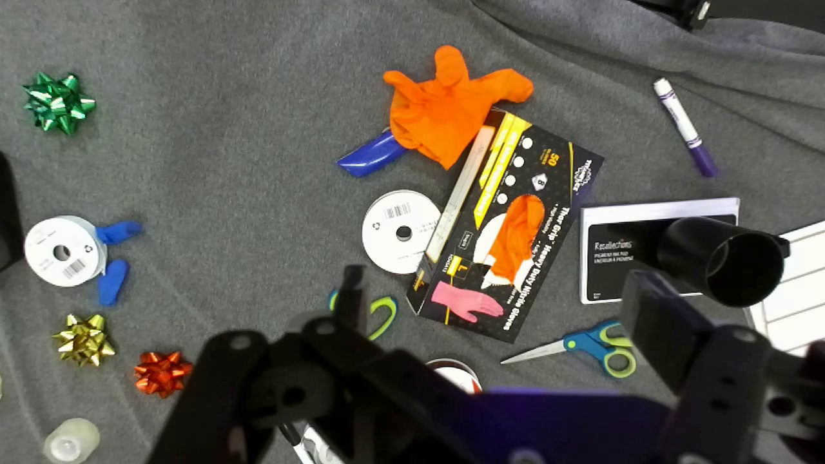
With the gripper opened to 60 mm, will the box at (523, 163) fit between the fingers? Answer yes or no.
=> No.
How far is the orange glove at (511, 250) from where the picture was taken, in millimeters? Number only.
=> 530
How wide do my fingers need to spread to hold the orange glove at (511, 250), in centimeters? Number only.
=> 4.0
